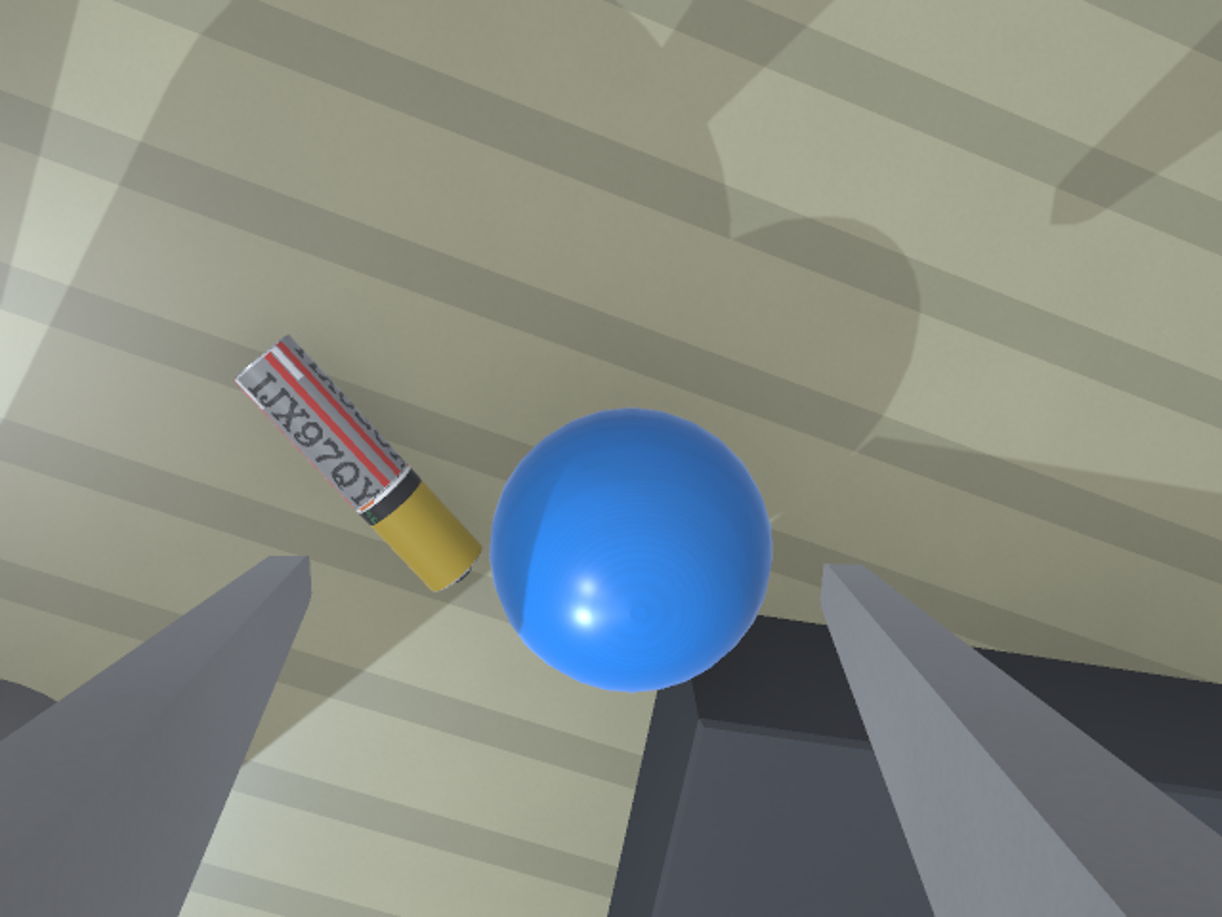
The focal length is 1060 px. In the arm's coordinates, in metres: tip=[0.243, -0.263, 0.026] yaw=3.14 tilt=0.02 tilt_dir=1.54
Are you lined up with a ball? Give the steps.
Ball: pixel (631, 549)
Going straight down, the gripper lands at: (569, 550)
Offset right in the image: about 0.007 m
Offset up in the image: about 0.001 m
Image right, in the arm's axes = (cos(yaw), sin(yaw)) = (cos(3.14), sin(3.14)) = (-1.000, 0.002)
Image up, in the arm's axes = (-sin(yaw), cos(yaw)) = (-0.002, -1.000)
Move = offset right * image right + offset up * image up = 0.007 * (-1.000, 0.002) + 0.001 * (-0.002, -1.000) = (-0.007, -0.001) m
Target = tip + move = (0.243, -0.263) + (-0.007, -0.001) = (0.236, -0.264) m
Distance to move = sqrt((-0.007)^2 + (-0.001)^2) = 0.007 m
Lined up (within 0.02 m)? 0.007 < 0.02, so yes
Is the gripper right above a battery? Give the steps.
Battery: pixel (359, 463)
Going straight down, the gripper lands at: (569, 550)
Offset right in the image: about -0.031 m
Offset up in the image: about 0.002 m
Image right, in the arm's axes = (cos(yaw), sin(yaw)) = (cos(3.14), sin(3.14)) = (-1.000, 0.002)
Image up, in the arm's axes = (-sin(yaw), cos(yaw)) = (-0.002, -1.000)
Move = offset right * image right + offset up * image up = -0.031 * (-1.000, 0.002) + 0.002 * (-0.002, -1.000) = (0.031, -0.002) m
Target = tip + move = (0.243, -0.263) + (0.031, -0.002) = (0.274, -0.265) m
Distance to move = sqrt(0.031^2 + (-0.002)^2) = 0.031 m
Lined up (within 0.02 m)? 0.031 >= 0.02, so no
